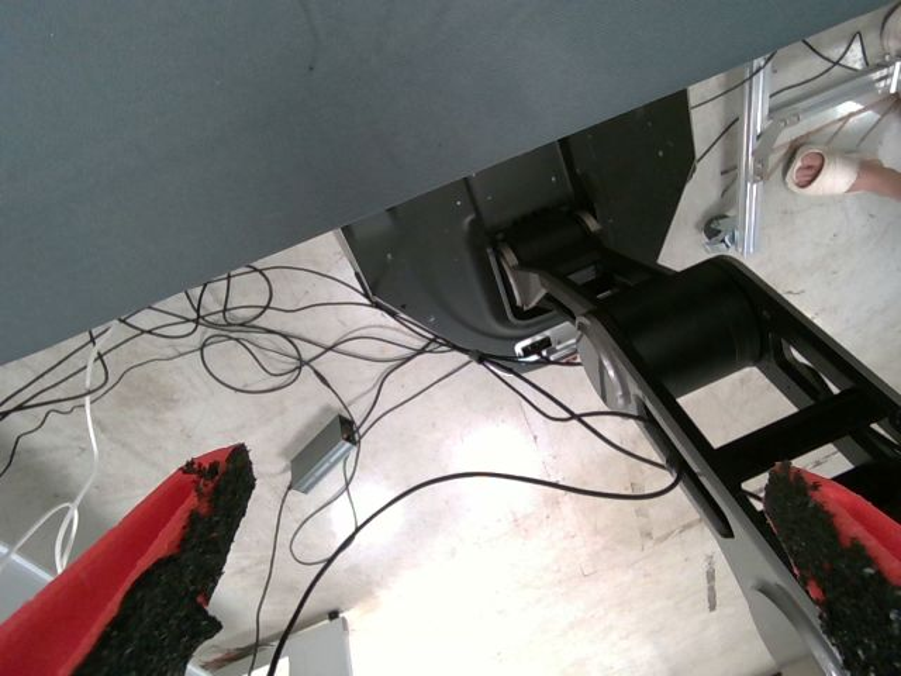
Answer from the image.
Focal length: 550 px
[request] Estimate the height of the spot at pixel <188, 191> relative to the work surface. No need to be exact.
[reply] Approx. 0 centimetres
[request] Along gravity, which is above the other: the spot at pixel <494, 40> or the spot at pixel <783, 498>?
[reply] The spot at pixel <783, 498>
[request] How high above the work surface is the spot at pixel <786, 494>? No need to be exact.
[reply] Approx. 21 centimetres
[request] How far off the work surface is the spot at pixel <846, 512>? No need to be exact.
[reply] Approx. 22 centimetres
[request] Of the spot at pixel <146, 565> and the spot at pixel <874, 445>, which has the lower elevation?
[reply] The spot at pixel <874, 445>
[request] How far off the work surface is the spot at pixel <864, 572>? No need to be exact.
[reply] Approx. 23 centimetres
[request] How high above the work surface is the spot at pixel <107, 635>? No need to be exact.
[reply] Approx. 21 centimetres
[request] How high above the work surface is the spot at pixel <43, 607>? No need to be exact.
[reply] Approx. 21 centimetres
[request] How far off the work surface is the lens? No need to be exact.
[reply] Approx. 26 centimetres
